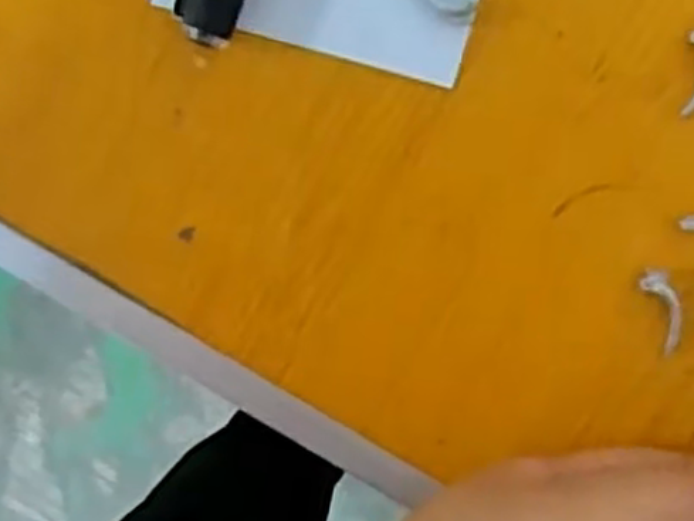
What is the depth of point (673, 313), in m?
0.240
